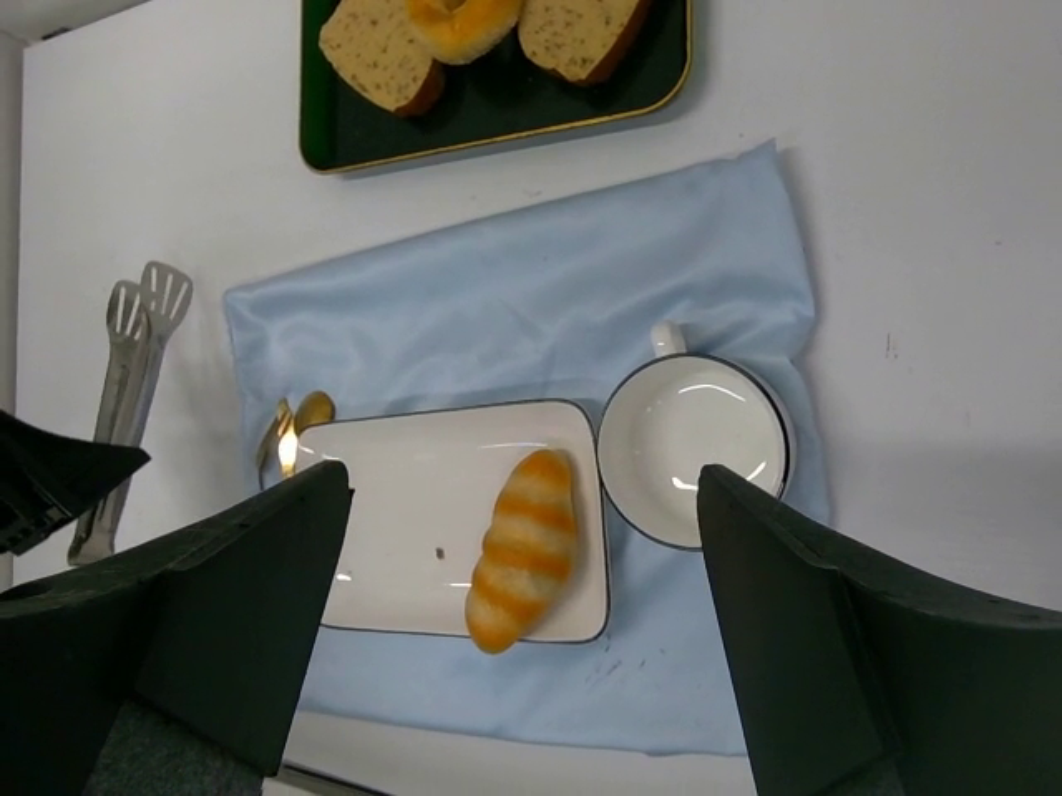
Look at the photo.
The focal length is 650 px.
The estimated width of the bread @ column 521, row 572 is 0.059 meters.
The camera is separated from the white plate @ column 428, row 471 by 0.466 meters.
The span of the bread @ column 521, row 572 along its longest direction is 0.129 meters.
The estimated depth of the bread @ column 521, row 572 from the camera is 0.392 meters.
